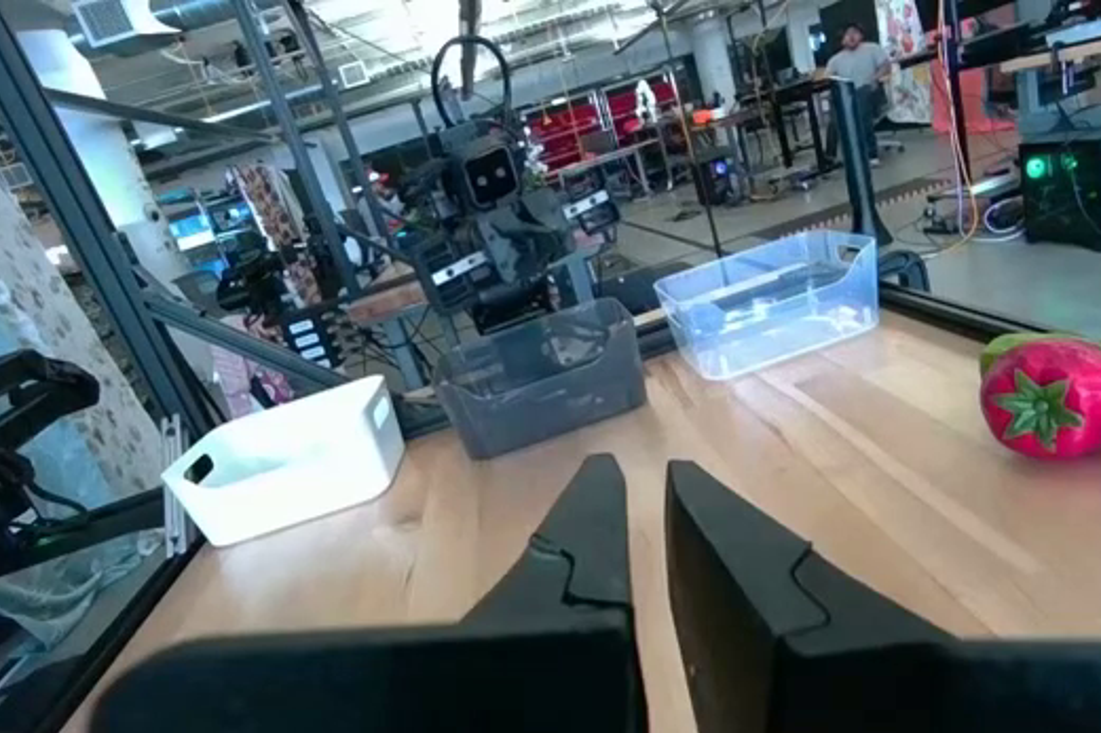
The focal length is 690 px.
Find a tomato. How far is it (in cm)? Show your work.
Location: (1053, 393)
Edges: (1053, 339), (1053, 457)
Size in the image = 457 - 339 = 118 px
Actual size ≈ 6.7 cm
Distance from the camera = focal length × actual size / size in the image = 690 × 6.7 / 118 = 39.2 cm
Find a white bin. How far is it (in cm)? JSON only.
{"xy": [269, 476], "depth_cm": 61.3}
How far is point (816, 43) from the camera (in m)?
4.420
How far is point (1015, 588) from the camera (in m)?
0.316
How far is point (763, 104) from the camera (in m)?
4.595
